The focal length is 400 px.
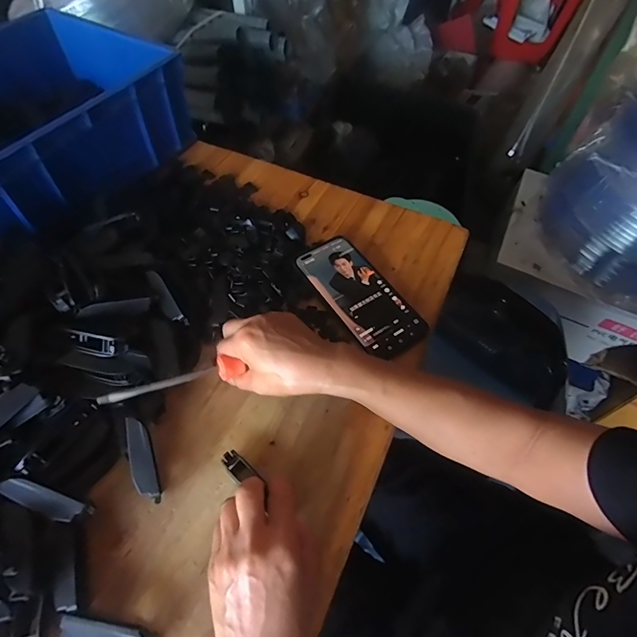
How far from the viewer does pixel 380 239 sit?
0.52m

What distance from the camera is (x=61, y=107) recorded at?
590 millimetres

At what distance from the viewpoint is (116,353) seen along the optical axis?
0.36 metres

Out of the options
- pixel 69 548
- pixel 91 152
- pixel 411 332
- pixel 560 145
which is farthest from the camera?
pixel 560 145

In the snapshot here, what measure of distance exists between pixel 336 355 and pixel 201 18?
87.2 centimetres

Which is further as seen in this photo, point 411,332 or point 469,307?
point 469,307

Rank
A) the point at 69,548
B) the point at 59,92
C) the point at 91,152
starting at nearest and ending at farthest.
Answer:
1. the point at 69,548
2. the point at 91,152
3. the point at 59,92

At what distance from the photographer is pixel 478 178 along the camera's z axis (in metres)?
1.15

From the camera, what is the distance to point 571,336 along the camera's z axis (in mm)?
861

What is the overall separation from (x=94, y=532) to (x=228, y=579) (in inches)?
5.64

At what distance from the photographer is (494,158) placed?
3.638 feet

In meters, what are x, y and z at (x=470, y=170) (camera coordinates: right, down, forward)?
(0.442, -0.430, 1.156)

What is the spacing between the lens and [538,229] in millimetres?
821

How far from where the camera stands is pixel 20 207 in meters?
0.43

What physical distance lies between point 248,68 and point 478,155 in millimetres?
675

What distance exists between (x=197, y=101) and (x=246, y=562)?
0.79m

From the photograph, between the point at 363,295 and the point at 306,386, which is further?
the point at 363,295

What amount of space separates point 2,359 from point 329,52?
3.756 ft

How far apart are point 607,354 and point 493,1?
1.82 metres

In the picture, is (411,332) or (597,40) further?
(597,40)

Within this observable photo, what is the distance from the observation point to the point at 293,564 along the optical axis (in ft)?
0.85

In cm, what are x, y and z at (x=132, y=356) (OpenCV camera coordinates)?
(-17.6, 3.6, 37.7)

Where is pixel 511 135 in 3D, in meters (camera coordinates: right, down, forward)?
(0.509, -0.483, 1.052)
